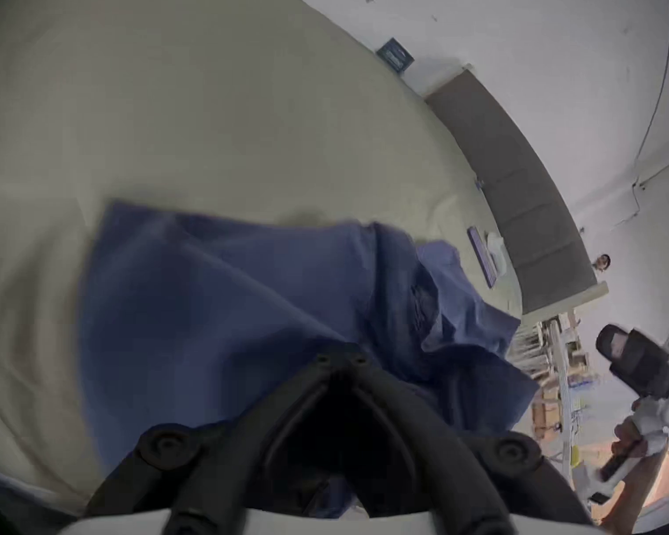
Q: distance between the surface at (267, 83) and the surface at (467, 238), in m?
approx. 0.501 m

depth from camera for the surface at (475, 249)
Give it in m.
approx. 0.530 m

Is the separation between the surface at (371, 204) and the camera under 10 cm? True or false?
false

